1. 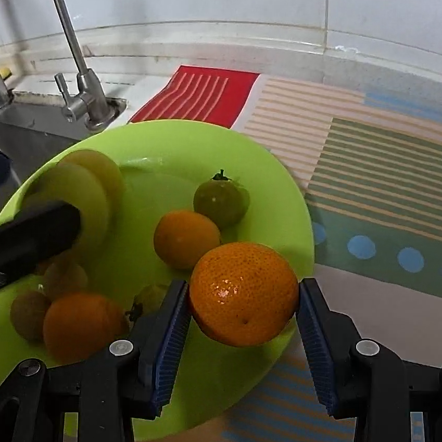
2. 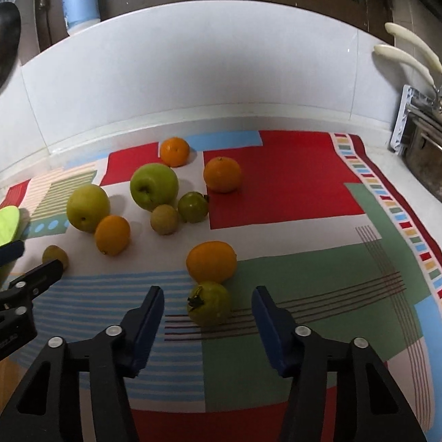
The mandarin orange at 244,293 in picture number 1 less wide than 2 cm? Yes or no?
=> No.
